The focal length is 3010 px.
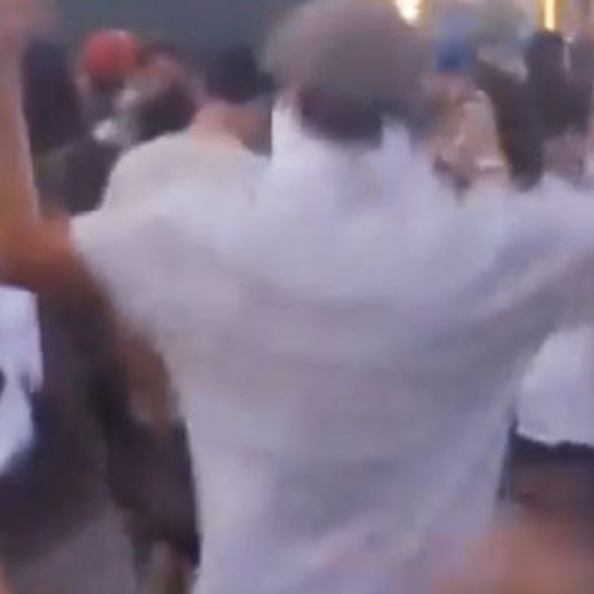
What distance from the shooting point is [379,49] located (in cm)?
415

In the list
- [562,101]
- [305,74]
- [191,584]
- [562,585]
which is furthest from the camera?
[562,101]

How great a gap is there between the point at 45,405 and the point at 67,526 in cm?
34

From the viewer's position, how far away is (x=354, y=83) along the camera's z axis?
4.09 m

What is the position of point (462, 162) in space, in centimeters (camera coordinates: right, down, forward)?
(28, -22, 500)

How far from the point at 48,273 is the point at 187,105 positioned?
3220mm

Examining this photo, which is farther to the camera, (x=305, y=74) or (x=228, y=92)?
(x=228, y=92)

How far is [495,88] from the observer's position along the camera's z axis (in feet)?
21.1

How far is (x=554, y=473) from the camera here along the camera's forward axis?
180 inches

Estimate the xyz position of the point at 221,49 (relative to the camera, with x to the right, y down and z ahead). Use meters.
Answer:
(-0.17, -0.54, 6.61)

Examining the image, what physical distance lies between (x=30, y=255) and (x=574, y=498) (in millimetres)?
837

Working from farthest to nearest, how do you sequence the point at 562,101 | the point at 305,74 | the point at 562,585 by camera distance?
the point at 562,101, the point at 305,74, the point at 562,585

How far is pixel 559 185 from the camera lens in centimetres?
431

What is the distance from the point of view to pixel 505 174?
501cm

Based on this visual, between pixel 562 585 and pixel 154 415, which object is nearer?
pixel 562 585

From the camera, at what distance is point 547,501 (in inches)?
171

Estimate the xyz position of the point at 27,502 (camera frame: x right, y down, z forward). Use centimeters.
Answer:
(-42, 32, 464)

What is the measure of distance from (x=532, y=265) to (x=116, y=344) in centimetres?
122

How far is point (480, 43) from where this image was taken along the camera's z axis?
332 inches

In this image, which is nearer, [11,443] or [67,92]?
[11,443]

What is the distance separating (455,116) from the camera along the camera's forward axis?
226 inches

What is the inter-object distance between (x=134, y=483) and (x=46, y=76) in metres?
1.11

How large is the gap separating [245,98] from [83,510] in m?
0.87
